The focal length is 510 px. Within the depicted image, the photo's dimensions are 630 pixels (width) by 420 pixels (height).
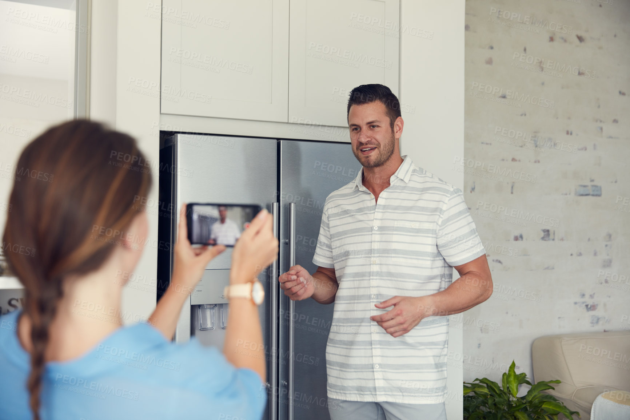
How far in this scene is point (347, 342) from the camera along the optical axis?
5.84 ft

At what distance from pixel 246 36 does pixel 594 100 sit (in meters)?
2.77

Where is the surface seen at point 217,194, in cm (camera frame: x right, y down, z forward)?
(-39, -6, 201)

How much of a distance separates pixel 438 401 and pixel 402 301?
1.30ft

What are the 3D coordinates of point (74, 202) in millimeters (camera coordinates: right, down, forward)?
(-291, -9, 617)

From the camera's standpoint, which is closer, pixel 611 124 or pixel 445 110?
pixel 445 110

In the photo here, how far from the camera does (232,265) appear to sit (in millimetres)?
773

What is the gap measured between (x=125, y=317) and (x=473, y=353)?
2257 millimetres

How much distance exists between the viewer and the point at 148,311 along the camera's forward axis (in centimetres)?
194

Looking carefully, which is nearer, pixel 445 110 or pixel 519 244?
pixel 445 110

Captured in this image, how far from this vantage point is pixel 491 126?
11.0 ft

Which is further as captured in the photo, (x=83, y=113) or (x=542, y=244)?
(x=542, y=244)

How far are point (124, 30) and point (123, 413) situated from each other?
1.71 meters

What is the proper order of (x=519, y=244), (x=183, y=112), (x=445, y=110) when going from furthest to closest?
(x=519, y=244) > (x=445, y=110) > (x=183, y=112)

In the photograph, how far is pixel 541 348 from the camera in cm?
337

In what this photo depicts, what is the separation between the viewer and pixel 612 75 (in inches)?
148

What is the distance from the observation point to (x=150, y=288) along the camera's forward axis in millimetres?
1942

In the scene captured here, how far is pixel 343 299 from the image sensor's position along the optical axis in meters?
1.84

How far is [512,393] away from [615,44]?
268cm

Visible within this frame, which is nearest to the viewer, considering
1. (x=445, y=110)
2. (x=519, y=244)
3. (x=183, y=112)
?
(x=183, y=112)

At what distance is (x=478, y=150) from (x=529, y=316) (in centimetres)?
118

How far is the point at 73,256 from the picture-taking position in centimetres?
62

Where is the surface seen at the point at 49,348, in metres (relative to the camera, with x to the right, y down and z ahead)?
(-0.33, 0.17, 0.62)
